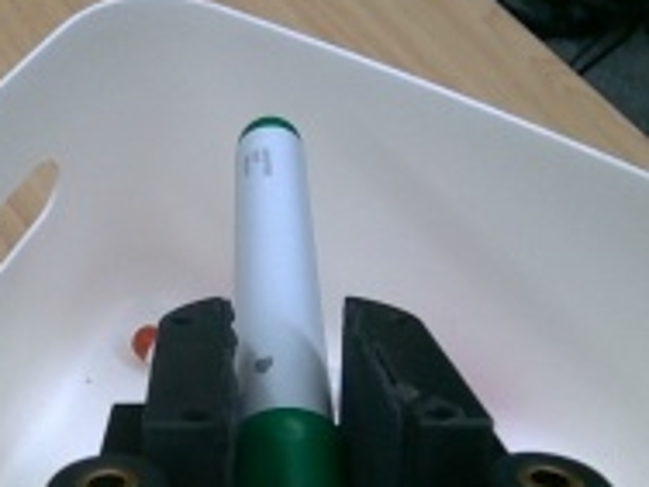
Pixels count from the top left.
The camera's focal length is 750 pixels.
The depth of the spot at (602, 12) is 1698 mm.
Between the spot at (616, 219) and the spot at (623, 60), the one lying at greater depth is the spot at (623, 60).
Relative to the camera, the spot at (18, 447) sits at a depth of 266 mm.
The camera's distance to the spot at (291, 91) comes out to 246 mm.
